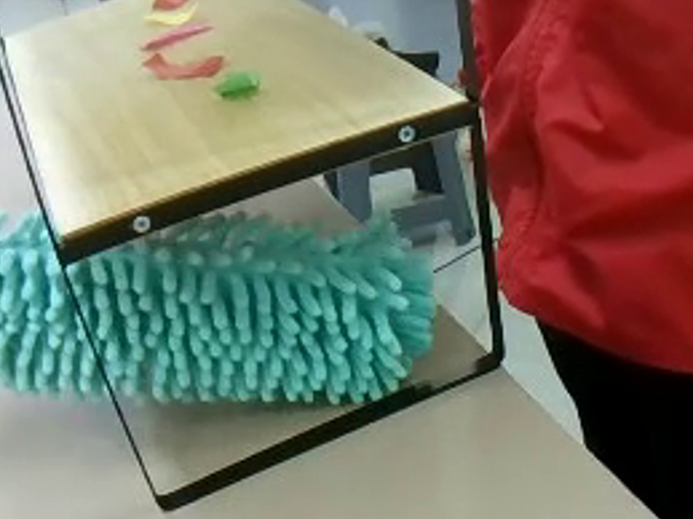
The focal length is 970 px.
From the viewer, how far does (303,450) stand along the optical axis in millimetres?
510

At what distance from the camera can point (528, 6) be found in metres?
0.654

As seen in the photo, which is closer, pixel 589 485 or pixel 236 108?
pixel 589 485

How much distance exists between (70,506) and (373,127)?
0.260 meters

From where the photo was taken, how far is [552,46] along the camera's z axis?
1.996ft

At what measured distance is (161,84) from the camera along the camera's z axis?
21.92 inches

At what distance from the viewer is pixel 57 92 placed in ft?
1.901

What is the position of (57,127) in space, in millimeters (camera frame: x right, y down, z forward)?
(-164, -75, 525)

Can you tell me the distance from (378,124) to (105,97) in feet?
0.624

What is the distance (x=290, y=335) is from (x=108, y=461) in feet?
0.436

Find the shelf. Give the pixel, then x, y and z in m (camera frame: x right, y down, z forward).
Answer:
(327, 100), at (-0.011, -0.081, 0.487)

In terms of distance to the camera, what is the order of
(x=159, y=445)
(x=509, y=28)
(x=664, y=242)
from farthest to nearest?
(x=509, y=28) → (x=664, y=242) → (x=159, y=445)

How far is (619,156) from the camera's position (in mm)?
590

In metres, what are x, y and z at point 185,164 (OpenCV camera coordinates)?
(-0.076, -0.045, 0.446)

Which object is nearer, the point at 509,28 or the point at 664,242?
the point at 664,242

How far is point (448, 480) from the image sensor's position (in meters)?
0.473

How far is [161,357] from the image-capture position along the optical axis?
1.657 ft

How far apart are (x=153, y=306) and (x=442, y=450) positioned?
6.62 inches
